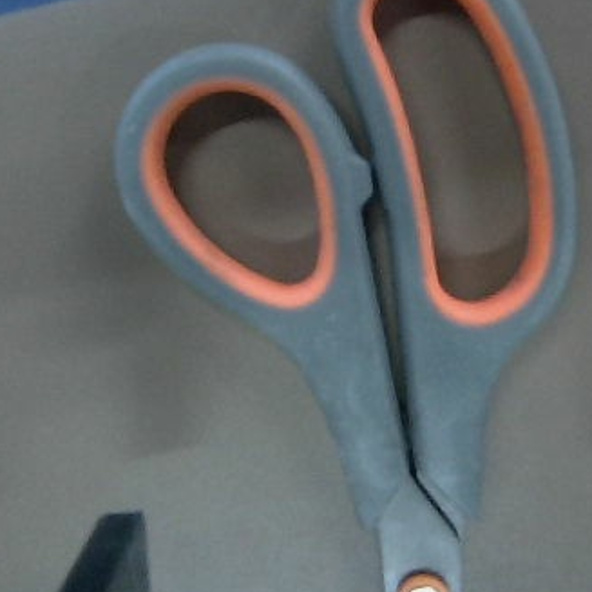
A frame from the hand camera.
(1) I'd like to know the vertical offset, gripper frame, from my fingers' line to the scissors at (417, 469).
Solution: up 13 millimetres
